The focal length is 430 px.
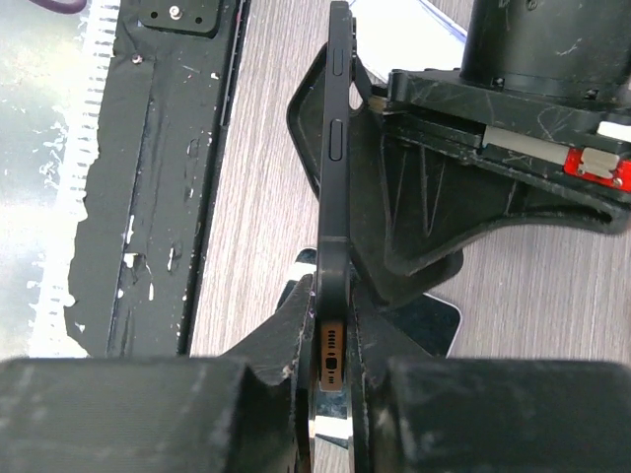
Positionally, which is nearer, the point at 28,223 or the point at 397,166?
the point at 397,166

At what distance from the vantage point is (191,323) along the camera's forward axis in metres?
0.378

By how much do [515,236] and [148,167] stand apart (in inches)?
12.68

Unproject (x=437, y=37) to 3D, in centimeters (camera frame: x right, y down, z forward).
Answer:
(10.6, -17.3, 36.4)

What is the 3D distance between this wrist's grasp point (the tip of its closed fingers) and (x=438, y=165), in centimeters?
7.2

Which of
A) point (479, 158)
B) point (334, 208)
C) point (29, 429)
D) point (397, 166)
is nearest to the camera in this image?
point (29, 429)

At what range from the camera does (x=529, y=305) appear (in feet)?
1.136

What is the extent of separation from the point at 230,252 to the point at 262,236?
1.23 inches

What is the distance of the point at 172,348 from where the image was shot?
37.2cm

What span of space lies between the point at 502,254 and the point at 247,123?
0.246 meters

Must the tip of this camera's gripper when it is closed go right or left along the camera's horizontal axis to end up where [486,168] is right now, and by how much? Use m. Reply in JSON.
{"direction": "right", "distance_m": 0.060}

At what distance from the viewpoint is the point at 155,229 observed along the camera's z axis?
37.8 centimetres

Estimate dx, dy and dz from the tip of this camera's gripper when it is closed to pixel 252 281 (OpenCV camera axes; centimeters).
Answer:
(-5.9, 2.1, 22.0)

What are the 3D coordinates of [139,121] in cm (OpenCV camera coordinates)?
(-15.4, -10.1, 38.2)

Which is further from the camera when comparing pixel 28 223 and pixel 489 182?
pixel 28 223

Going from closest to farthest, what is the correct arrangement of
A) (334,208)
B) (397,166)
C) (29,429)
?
(29,429) < (334,208) < (397,166)

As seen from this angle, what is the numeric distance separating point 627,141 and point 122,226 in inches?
14.48

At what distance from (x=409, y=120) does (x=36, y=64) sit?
14.95 inches

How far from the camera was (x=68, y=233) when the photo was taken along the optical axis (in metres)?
0.382

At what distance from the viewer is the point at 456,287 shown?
0.353m

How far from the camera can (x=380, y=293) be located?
0.236m

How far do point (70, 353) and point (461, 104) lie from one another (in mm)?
379

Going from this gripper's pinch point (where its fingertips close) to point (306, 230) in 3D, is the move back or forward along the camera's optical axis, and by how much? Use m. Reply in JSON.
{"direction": "forward", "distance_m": 0.218}

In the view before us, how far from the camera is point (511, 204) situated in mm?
154

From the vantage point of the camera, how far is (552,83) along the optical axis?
0.128 metres

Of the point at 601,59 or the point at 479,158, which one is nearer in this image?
the point at 601,59

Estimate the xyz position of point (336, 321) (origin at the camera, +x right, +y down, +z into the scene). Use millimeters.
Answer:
(5, 20, 100)
